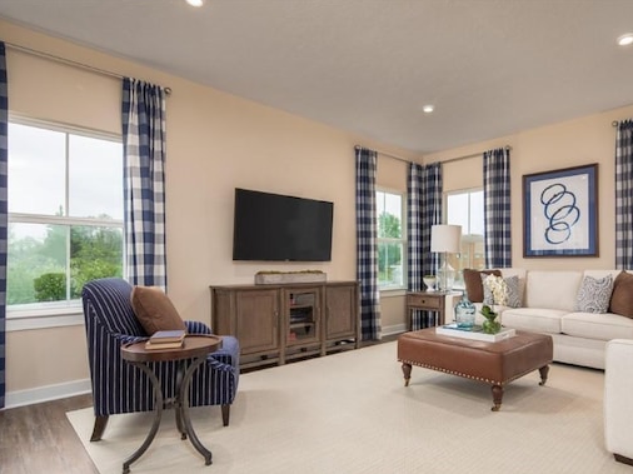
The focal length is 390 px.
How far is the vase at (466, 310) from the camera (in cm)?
352.5
